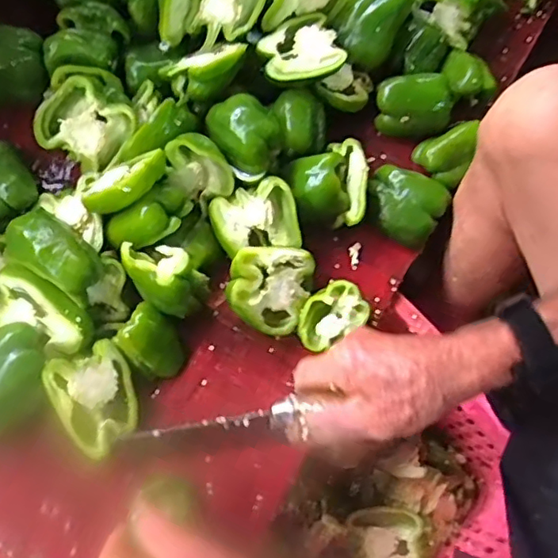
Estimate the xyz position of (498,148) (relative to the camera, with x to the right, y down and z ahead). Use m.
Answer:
(0.166, -0.099, 0.443)

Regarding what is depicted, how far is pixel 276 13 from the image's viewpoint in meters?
0.595

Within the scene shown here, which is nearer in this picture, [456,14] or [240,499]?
[240,499]

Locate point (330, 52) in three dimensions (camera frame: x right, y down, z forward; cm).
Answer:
(5.0, -22.3, 57.8)

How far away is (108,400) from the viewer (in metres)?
0.523

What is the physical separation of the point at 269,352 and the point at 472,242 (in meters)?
0.217

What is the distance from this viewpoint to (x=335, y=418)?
0.401m

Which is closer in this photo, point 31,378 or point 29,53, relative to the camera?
point 31,378

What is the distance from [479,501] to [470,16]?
567 mm

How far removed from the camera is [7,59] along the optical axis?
0.590 m

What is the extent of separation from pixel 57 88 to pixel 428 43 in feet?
1.275

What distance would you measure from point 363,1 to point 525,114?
10.61 inches

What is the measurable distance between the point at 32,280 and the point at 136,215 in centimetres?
10.9

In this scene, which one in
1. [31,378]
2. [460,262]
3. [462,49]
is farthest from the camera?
[462,49]

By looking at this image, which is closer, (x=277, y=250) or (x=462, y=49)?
(x=277, y=250)

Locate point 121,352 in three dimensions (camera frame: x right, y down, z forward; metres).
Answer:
(-0.144, 0.067, 0.536)

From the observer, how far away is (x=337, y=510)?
26.33 inches

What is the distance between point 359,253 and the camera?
1.944 feet

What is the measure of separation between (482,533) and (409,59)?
52.1 centimetres

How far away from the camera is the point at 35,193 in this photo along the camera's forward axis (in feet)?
1.907

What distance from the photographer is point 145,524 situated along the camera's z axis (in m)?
0.452

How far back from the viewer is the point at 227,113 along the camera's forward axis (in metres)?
0.558

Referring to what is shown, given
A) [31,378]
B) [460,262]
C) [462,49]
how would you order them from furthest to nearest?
[462,49] → [460,262] → [31,378]
